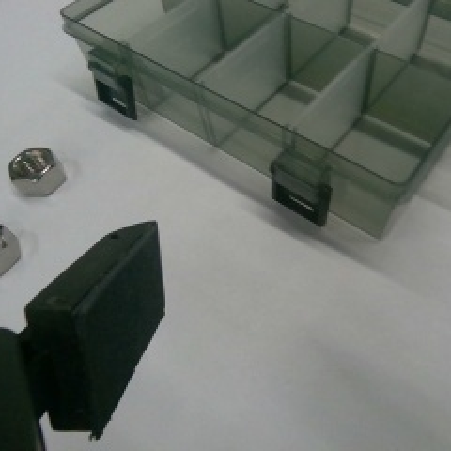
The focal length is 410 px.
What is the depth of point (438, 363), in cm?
15.0
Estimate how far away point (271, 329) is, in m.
0.158
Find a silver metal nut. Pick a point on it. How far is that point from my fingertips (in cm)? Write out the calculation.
Where the fingertips would meet: at (317, 249), depth: about 11.2 cm
Silver metal nut: at (38, 175), depth: about 18.8 cm
Ahead = object depth - fingertip depth = 18.8 - 11.2 = 7.6 cm
Right of the fingertips: about -12.3 cm
Down from the fingertips: about -2.9 cm
Total distance = sqrt(ahead^2 + right^2 + down^2) = sqrt(7.6^2 + (-12.3)^2 + (-2.9)^2) = 14.7 cm
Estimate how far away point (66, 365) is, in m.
0.064
